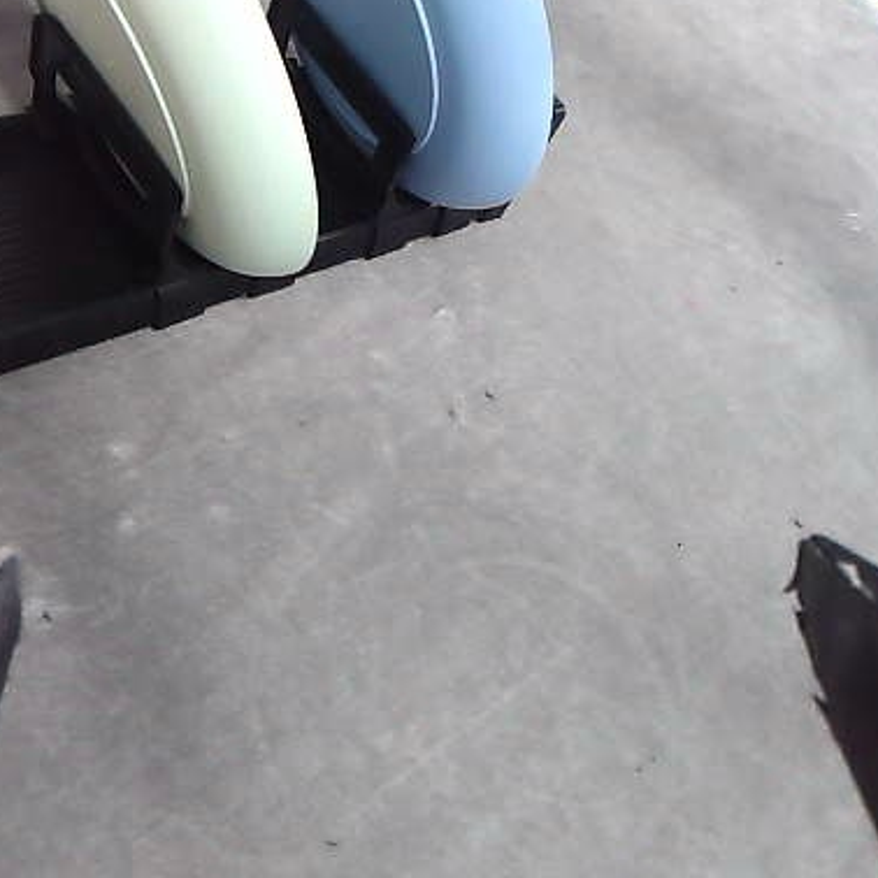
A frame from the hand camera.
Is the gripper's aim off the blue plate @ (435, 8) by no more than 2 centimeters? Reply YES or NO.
NO
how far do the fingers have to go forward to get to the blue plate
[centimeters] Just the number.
30.2
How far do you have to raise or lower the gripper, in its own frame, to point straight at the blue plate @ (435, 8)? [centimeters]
4.3 up
